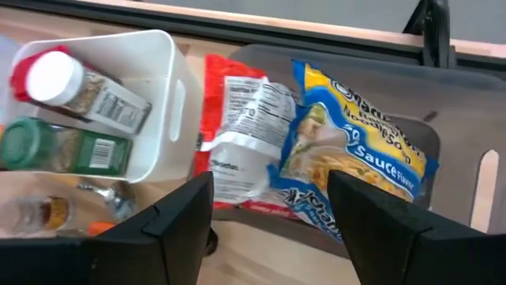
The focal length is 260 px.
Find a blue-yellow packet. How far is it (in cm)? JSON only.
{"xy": [345, 138], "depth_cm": 16.1}
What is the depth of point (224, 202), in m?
0.184
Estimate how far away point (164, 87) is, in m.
0.311
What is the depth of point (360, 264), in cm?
9.1
